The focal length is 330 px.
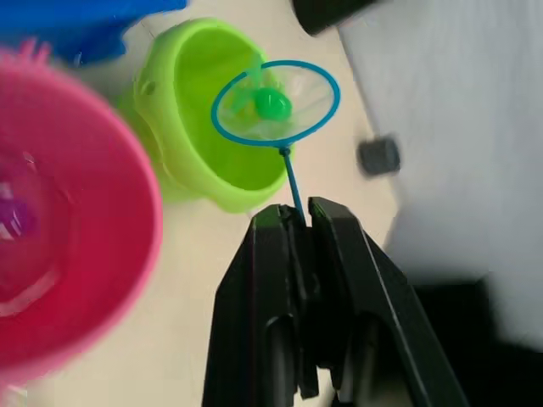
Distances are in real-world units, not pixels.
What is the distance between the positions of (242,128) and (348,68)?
1.619ft

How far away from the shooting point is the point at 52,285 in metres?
0.179

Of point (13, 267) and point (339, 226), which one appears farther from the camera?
point (13, 267)

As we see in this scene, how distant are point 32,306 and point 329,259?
17.3 centimetres

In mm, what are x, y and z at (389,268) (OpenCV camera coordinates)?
(22, 13, 63)

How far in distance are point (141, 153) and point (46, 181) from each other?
0.066m

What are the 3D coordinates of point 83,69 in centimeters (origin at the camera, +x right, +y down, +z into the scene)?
(-12.3, -8.6, 21.4)

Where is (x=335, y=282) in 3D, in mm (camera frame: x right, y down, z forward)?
(12, 15, 61)

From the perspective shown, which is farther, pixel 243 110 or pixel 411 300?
pixel 243 110

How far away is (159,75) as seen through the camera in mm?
178

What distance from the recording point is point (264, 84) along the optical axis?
0.196m

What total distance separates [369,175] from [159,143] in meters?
0.490

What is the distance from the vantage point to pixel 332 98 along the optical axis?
0.198m

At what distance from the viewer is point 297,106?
0.192 m

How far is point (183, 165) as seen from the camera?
18.5cm

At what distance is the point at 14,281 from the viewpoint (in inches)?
6.78

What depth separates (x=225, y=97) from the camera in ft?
0.639

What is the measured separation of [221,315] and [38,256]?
0.560 feet

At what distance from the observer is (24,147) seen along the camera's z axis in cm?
16.7
